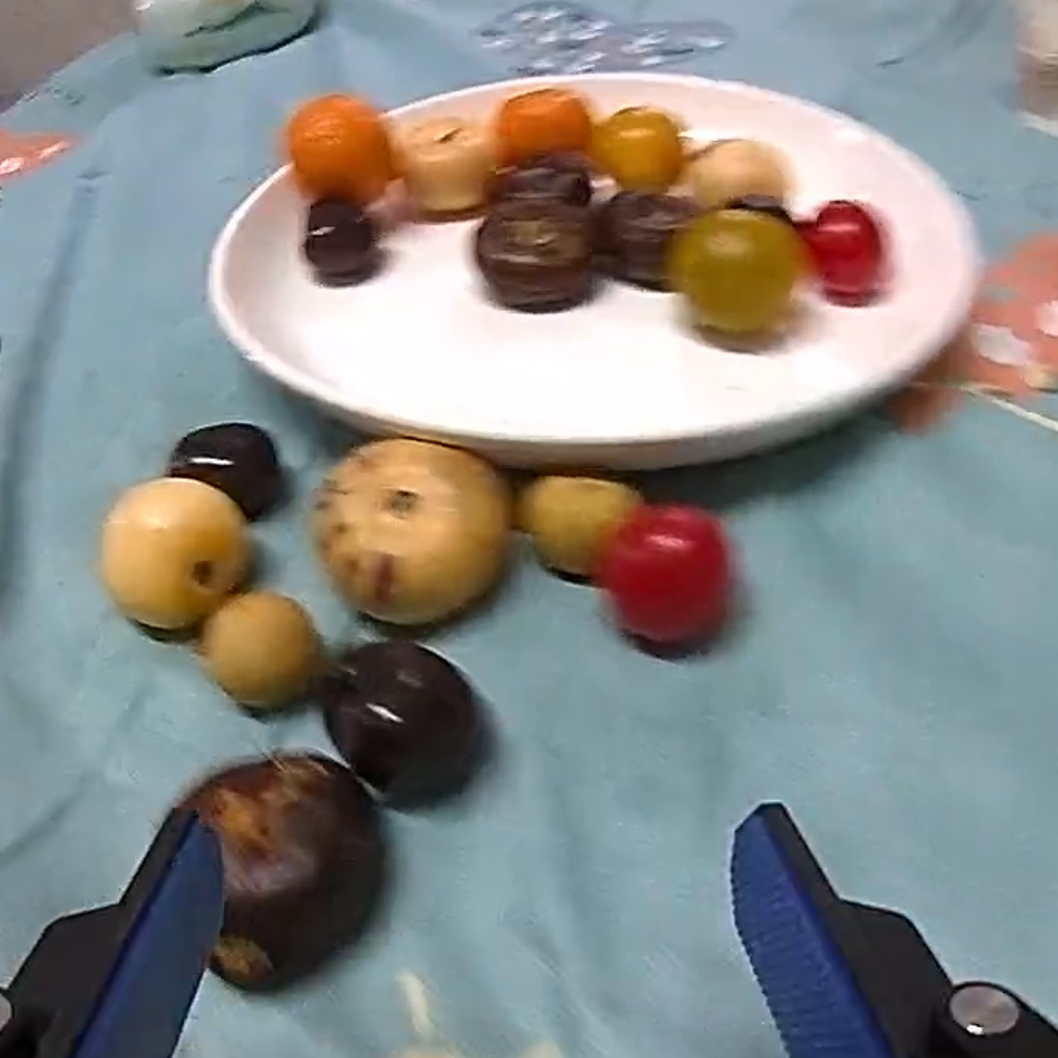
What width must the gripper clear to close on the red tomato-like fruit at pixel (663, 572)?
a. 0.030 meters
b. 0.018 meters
a.
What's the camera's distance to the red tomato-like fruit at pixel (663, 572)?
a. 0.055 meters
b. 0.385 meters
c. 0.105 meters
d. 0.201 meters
d.
